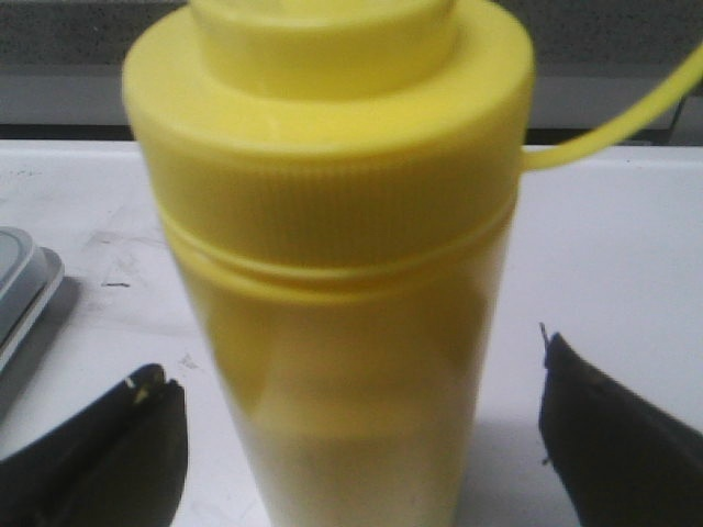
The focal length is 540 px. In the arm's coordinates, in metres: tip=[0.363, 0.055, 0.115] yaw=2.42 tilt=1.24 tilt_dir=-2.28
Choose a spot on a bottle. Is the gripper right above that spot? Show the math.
Bottle: at (342, 264)
Going straight down, the gripper lands at: (362, 399)
Gap right in the picture ≈ 0.000 m
Gap up in the picture ≈ -0.011 m, ignoring height (the point only appears above the landing spot because of the viewpoint)
Picture right, in the arm's axes = (cos(yaw), sin(yaw)) = (cos(2.42), sin(2.42)) = (-0.751, 0.661)
Picture up, in the arm's axes = (-sin(yaw), cos(yaw)) = (-0.661, -0.751)
Move = gap right * picture right + gap up * picture up = 0.000 * (-0.751, 0.661) + (-0.011) * (-0.661, -0.751) = (0.007, 0.008) m
Target = tip + move = (0.363, 0.055) + (0.007, 0.008) = (0.370, 0.063) m
Length of the move = sqrt(0.007^2 + 0.008^2) = 0.011 m
Lined up (within 0.02 m)? 0.011 < 0.02, so yes
